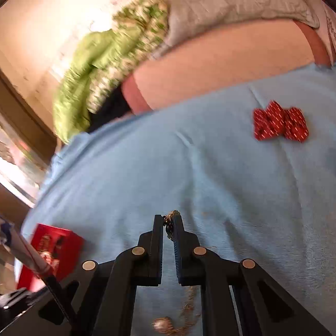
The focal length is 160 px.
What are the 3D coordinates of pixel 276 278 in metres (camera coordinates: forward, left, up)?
(0.090, -0.097, -0.095)

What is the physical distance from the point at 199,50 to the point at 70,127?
0.627 m

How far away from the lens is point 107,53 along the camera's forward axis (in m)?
0.459

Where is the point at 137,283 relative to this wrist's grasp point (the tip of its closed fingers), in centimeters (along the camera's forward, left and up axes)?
(-6.4, 1.4, -1.2)

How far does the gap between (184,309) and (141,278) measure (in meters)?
0.098

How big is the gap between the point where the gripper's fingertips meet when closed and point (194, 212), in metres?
0.069

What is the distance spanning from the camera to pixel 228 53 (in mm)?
352

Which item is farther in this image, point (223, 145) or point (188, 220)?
point (223, 145)

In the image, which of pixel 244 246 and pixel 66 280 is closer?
pixel 66 280

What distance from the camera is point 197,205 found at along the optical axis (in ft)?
0.626

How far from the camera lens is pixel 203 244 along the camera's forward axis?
0.152 meters

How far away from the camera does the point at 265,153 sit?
0.188 metres

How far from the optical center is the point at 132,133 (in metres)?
0.460

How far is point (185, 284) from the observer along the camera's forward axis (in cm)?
6.3

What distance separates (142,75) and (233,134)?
406 millimetres

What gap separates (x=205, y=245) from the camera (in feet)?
0.491

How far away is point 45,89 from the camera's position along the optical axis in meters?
0.818

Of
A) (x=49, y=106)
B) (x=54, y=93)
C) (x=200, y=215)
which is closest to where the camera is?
(x=200, y=215)

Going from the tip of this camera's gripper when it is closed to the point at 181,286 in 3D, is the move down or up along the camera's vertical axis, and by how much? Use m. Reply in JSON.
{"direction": "down", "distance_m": 0.074}

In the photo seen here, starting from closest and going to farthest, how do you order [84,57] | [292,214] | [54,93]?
[292,214] → [84,57] → [54,93]

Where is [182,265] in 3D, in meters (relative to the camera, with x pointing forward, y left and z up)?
(0.068, -0.008, -0.049)

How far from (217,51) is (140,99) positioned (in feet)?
1.035

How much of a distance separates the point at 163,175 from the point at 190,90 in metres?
0.333

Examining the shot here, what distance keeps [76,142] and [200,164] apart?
63.5 cm

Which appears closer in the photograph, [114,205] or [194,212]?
[194,212]

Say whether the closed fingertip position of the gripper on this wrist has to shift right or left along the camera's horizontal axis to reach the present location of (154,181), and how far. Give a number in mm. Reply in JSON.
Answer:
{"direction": "left", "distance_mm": 22}

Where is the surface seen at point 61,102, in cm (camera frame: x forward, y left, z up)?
(61.2, 52.7, 33.8)
